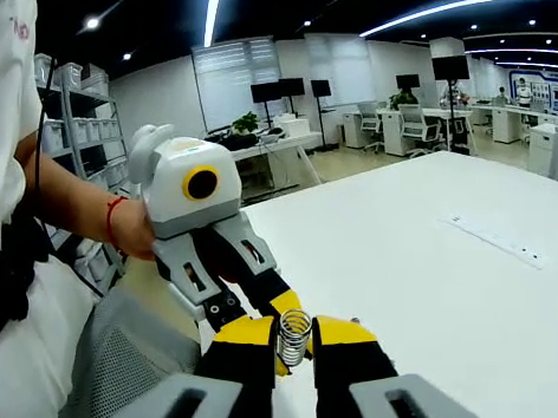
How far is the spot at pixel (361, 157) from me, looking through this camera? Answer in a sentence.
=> The distance between the lens and the spot at pixel (361, 157) is 4.009 m.
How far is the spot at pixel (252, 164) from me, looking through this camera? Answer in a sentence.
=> The distance between the lens and the spot at pixel (252, 164) is 3.246 m.
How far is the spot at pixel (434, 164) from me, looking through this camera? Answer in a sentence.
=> The distance between the lens and the spot at pixel (434, 164) is 0.887 m.
